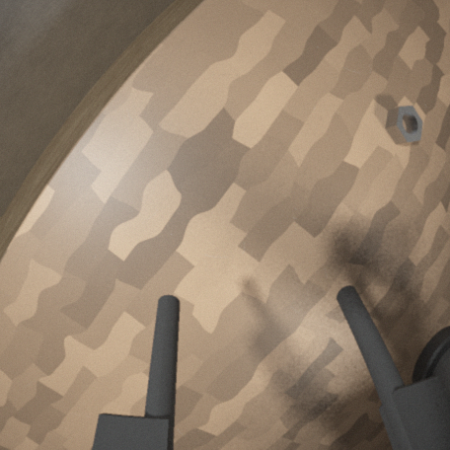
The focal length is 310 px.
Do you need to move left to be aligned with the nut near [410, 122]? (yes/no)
No.

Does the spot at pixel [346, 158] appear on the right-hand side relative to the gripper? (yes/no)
Yes.

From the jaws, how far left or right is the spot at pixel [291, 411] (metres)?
That's 0.069 metres to the right.

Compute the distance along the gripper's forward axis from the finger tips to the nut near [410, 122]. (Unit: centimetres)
About 15.5 centimetres.

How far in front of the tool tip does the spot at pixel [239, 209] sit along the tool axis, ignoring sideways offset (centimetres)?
It's 11.8 centimetres.

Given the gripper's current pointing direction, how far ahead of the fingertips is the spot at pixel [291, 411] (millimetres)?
40 millimetres or so.

